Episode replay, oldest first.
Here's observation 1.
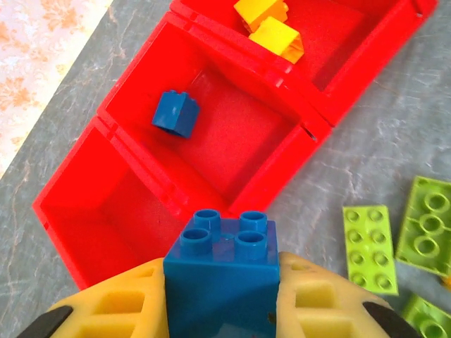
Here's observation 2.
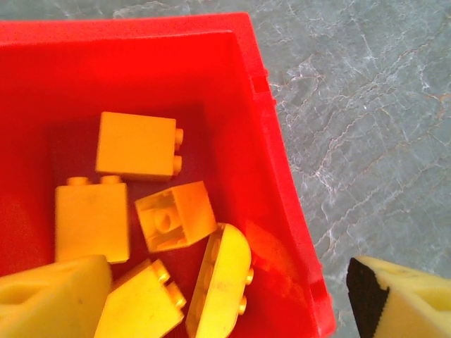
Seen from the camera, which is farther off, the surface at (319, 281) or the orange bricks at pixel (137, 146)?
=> The orange bricks at pixel (137, 146)
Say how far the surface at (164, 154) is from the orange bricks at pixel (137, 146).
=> 1.4 centimeters
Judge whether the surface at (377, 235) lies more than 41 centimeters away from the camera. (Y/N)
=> N
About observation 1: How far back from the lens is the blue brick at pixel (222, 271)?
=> 7.1 centimeters
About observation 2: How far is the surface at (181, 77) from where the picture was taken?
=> 13.9 centimeters
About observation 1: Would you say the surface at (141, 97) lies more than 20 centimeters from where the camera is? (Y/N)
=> Y
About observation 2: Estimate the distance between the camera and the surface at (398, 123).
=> 23.4 centimeters
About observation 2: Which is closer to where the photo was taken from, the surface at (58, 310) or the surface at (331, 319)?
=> The surface at (58, 310)
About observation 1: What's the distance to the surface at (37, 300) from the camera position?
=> 36.9 centimeters
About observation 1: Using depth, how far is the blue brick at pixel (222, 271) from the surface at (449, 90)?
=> 25.3 centimeters
